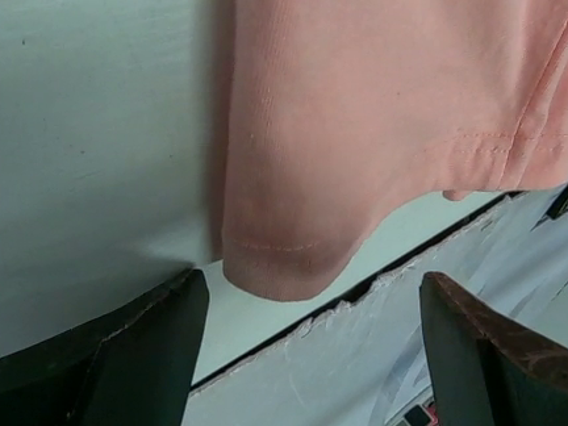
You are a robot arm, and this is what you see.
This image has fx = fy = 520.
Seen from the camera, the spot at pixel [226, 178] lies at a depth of 131 mm.
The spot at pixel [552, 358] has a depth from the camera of 79 mm.
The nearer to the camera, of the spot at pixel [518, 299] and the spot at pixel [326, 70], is the spot at pixel [326, 70].
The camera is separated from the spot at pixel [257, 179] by 125 mm.
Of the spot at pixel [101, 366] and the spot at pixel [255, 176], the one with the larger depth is the spot at pixel [255, 176].
